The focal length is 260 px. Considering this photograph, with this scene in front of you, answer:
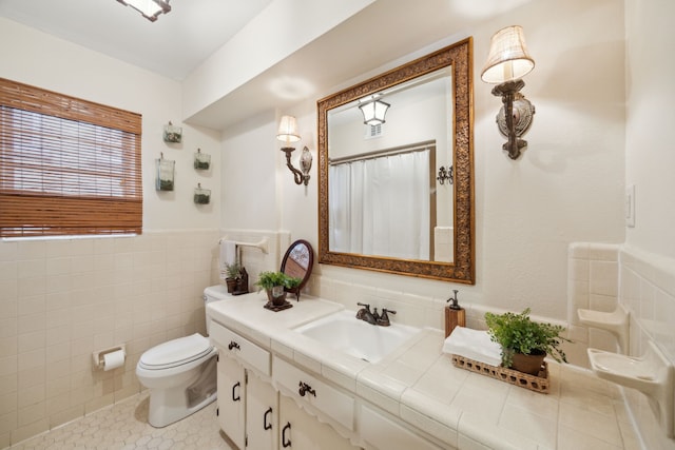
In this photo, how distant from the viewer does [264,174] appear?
6.88ft

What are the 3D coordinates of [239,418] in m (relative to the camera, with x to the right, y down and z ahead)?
(-0.53, 1.06, 1.43)

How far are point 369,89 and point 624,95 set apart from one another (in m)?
1.05

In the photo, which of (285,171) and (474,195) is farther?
(285,171)

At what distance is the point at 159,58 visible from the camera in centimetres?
197

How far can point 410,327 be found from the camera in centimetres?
132

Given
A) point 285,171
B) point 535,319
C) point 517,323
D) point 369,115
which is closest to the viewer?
point 517,323

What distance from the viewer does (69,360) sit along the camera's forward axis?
5.77 feet

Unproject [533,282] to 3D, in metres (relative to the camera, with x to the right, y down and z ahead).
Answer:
(0.77, 0.23, 1.03)

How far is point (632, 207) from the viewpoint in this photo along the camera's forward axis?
802mm

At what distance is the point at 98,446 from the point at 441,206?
2421 millimetres

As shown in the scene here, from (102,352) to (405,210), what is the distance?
232 centimetres

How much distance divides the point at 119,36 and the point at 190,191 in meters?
1.13

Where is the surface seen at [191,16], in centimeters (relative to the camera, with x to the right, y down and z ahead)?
(-87, -124, 156)

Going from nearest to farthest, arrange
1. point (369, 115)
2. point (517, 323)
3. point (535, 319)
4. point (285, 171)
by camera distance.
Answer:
point (517, 323) → point (535, 319) → point (369, 115) → point (285, 171)

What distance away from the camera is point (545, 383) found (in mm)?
765

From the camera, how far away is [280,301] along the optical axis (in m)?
1.54

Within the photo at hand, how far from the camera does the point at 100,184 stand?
188 cm

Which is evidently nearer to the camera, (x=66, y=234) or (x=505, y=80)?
(x=505, y=80)

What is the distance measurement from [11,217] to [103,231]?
0.43 meters

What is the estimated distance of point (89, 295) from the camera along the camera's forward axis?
1.84 m

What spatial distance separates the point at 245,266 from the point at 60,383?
1.35 m

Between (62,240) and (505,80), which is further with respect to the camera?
(62,240)
